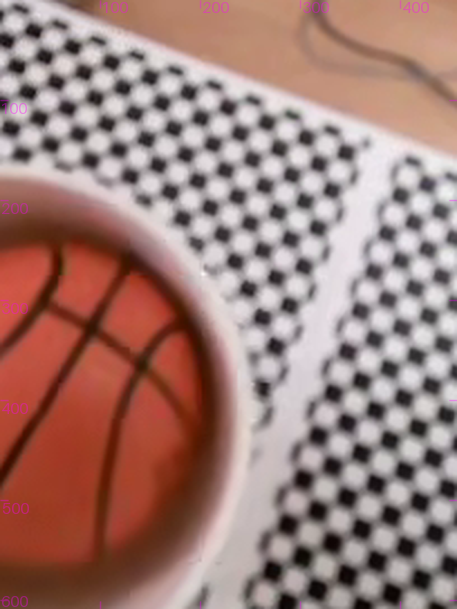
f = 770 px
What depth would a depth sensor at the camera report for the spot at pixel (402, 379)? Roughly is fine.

The spot at pixel (402, 379) appears at a camera distance of 0.25 m.

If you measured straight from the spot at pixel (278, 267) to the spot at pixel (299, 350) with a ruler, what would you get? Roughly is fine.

Taking depth into account, the spot at pixel (278, 267) and the spot at pixel (299, 350) are 0.03 m apart.

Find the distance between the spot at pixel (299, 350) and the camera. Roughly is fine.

From where the picture was taken, the spot at pixel (299, 350) is about 0.24 m away.

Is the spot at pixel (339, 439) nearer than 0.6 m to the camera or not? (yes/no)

yes

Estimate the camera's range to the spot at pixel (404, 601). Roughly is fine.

The z-distance from the camera to the spot at pixel (404, 601) is 0.24 m.

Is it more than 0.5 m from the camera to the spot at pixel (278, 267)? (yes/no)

no

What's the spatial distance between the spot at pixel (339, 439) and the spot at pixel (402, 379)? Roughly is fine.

The real-world distance between the spot at pixel (339, 439) and the spot at pixel (402, 379) is approximately 0.03 m.

